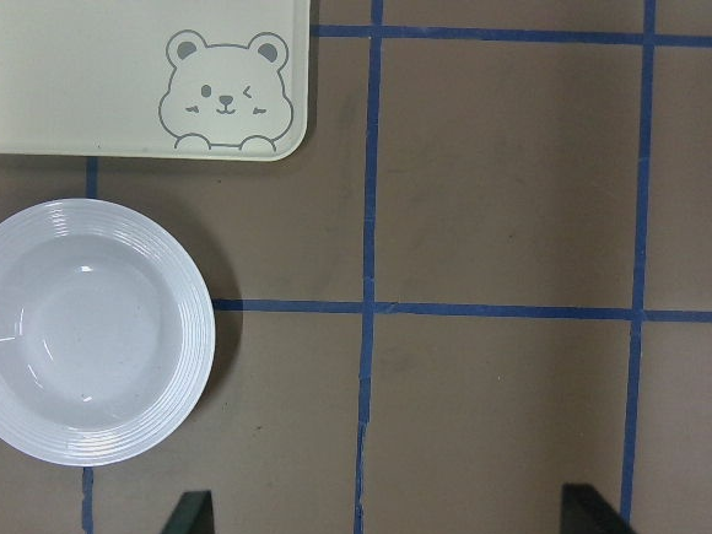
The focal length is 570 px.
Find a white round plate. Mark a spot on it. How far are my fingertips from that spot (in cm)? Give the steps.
Where the fingertips would meet: at (384, 504), depth ≈ 16.0 cm
White round plate: at (84, 332), depth ≈ 49.5 cm
Ahead = object depth - fingertip depth = 49.5 - 16.0 = 33.5 cm
Right of the fingertips ≈ -24.0 cm
Down from the fingertips ≈ -2.4 cm
Distance = √(ahead² + right² + down²) = √(33.5² + (-24.0)² + (-2.4)²) = 41.3 cm
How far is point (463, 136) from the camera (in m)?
0.49
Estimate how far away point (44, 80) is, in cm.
48.6
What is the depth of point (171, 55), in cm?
48.7
